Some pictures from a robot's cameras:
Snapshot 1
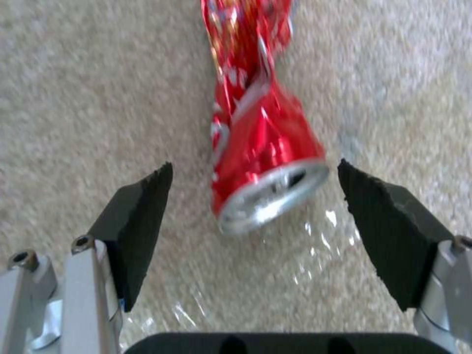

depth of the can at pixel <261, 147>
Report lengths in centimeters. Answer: 9.0 centimeters
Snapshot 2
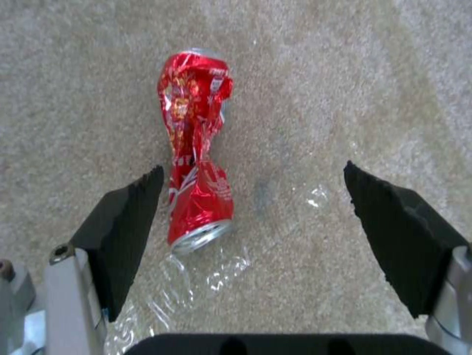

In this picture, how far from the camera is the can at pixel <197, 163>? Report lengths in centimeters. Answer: 19.2 centimeters
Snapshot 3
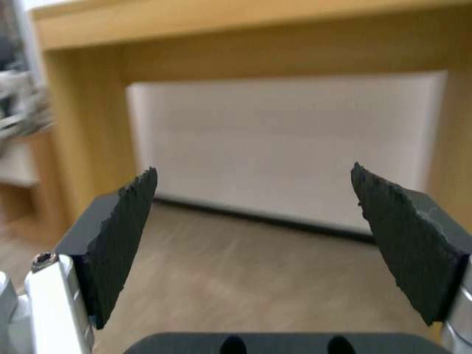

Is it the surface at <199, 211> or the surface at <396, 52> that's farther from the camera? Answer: the surface at <199, 211>
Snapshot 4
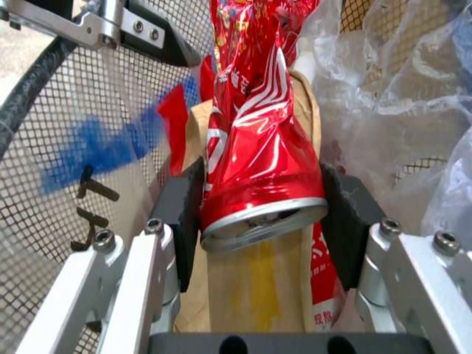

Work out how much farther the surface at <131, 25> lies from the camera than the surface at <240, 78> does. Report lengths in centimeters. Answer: 5.5 centimeters
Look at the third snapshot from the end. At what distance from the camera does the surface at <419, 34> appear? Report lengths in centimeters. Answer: 30.5 centimeters
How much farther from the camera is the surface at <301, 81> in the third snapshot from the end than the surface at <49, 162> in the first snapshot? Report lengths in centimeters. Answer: 13.3 centimeters
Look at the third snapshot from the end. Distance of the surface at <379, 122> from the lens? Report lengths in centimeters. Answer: 27.7 centimeters
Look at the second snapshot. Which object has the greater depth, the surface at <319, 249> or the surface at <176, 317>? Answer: the surface at <319, 249>
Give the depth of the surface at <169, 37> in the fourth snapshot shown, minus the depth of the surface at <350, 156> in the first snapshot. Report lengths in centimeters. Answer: 3.7 centimeters
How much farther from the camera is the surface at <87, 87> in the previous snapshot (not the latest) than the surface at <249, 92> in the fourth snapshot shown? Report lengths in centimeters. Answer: 92.4 centimeters
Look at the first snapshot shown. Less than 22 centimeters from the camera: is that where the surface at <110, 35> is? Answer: yep
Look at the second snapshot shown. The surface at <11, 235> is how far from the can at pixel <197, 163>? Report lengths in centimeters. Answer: 16.1 centimeters
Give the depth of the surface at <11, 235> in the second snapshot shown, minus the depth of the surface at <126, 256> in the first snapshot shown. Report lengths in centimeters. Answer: 11.6 centimeters
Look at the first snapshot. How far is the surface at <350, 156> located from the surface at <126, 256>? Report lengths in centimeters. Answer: 13.4 centimeters
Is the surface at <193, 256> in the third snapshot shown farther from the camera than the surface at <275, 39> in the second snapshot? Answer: yep
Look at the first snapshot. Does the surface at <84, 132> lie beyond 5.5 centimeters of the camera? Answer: yep
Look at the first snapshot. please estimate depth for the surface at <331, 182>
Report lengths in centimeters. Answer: 14.8 centimeters
